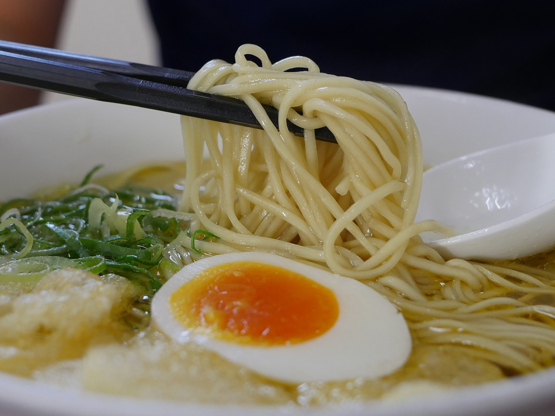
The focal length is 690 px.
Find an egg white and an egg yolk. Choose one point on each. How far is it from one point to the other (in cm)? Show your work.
Egg white: at (318, 356), depth ≈ 13.7 cm
Egg yolk: at (254, 304), depth ≈ 14.6 cm
Offset in the image plane ≈ 1.6 cm
Depth offset = 14.6 − 13.7 = 0.9 cm
Distance = √(offset in the image plane² + depth offset²) = √(1.6² + 0.9²) = 1.8 cm
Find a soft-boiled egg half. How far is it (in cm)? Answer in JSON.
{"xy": [282, 319], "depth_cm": 14.4}
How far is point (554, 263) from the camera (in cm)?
18.0
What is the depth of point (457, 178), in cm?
20.4
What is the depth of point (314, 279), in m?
0.159
